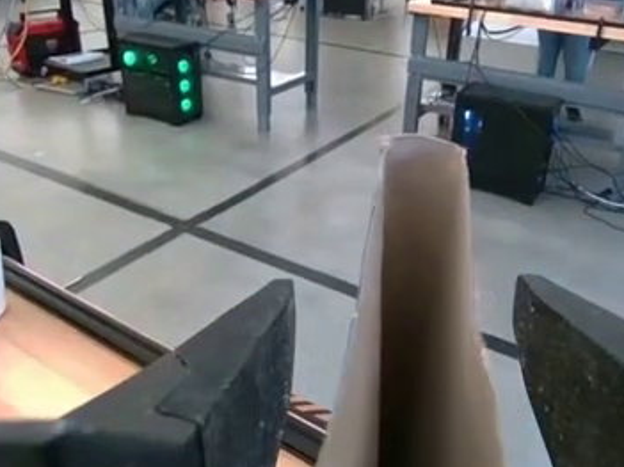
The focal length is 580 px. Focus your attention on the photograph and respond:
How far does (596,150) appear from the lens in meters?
3.115

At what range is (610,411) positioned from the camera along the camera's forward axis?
7.2 cm

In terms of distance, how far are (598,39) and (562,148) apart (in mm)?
662

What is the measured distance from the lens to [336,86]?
4.550 m

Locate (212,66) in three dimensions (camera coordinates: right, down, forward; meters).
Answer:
(-0.649, -1.102, 3.810)

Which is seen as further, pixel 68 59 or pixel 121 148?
pixel 68 59

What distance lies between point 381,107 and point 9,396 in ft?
12.566

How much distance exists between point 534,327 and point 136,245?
8.150ft

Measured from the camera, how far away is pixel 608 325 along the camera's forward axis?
7.9 centimetres

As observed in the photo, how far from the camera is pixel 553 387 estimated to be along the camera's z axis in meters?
0.087

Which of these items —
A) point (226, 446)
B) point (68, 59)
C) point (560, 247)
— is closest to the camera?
point (226, 446)

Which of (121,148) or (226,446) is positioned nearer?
(226,446)

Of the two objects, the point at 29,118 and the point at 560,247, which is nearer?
the point at 560,247

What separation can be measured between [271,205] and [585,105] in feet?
5.306

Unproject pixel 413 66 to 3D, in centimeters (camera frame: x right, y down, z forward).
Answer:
(55.4, -91.0, 309.0)

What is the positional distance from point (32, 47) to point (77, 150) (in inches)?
68.28

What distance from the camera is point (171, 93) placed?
12.049 feet

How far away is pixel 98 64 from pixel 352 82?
1963 millimetres

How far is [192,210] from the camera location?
2.740 metres

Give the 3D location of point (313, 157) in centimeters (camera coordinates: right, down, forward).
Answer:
(1.6, -44.4, 334.3)

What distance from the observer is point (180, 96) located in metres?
3.670

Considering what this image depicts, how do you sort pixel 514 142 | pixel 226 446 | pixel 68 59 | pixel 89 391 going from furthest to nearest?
pixel 68 59 > pixel 514 142 > pixel 89 391 > pixel 226 446

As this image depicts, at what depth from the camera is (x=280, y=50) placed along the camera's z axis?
177.21 inches
